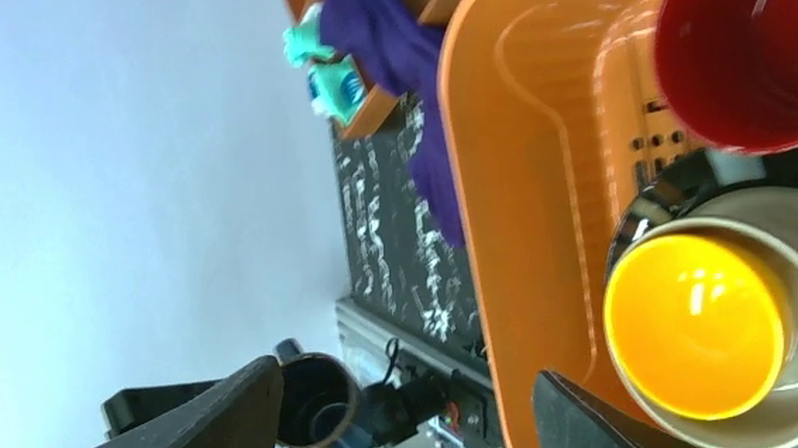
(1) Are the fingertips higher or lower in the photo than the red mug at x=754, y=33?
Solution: In the photo, the fingertips appear lower than the red mug at x=754, y=33.
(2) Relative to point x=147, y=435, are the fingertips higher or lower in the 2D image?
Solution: The fingertips are higher in the 2D image.
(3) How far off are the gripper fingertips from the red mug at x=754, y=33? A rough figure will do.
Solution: It's 30 cm.
